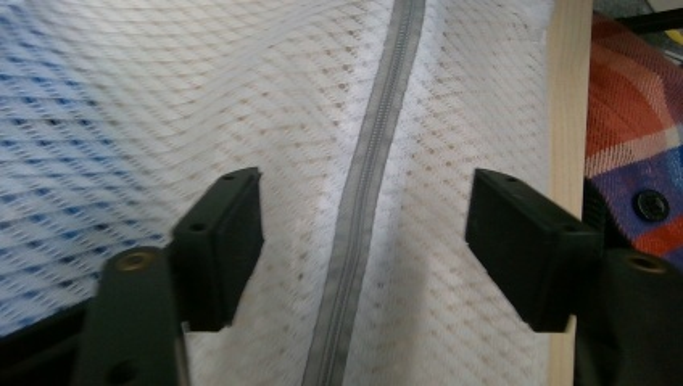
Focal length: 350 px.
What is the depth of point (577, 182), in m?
0.143
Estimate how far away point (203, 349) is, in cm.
10.2
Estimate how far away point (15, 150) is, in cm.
11.1
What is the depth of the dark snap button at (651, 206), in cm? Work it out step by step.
Real size ≈ 1.4 cm
Edge pixels: (651, 190), (651, 222)
Size in the image = 222 − 190 = 32 px
Depth = focal length × real size / size in the image = 350 × 1.4 / 32 = 15.3 cm
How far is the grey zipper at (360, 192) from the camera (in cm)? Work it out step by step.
Real size ≈ 1.3 cm
Edge pixels: (343, 188), (377, 196)
Size in the image = √((377 − 343)² + (196 − 188)²) = 35 px
Depth = focal length × real size / size in the image = 350 × 1.3 / 35 = 13.0 cm
